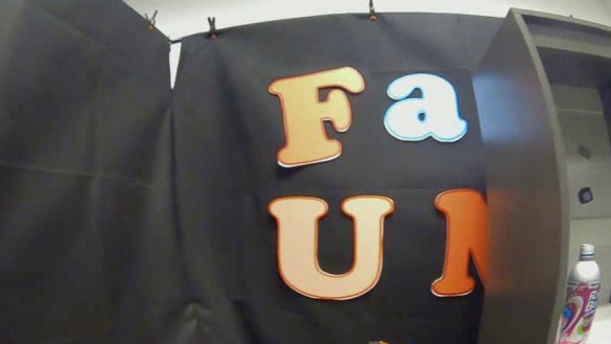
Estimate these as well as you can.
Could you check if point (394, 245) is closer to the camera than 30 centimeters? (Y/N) N.
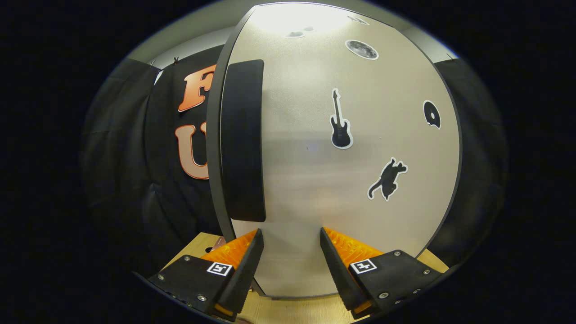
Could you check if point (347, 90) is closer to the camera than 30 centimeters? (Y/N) Y.
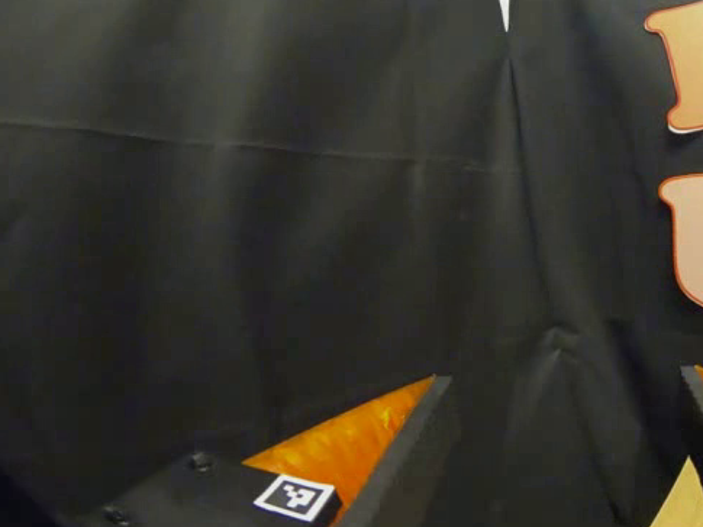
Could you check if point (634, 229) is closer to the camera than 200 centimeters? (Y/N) Y.
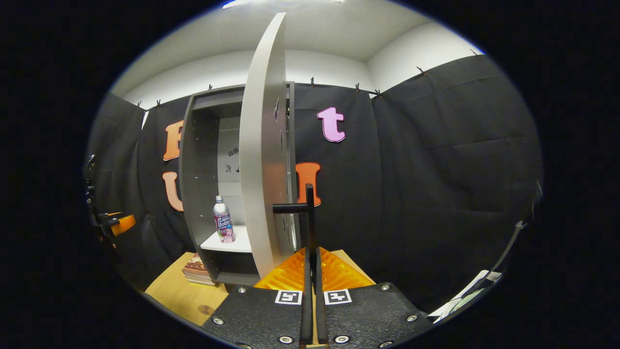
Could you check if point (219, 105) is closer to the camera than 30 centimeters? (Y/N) N.
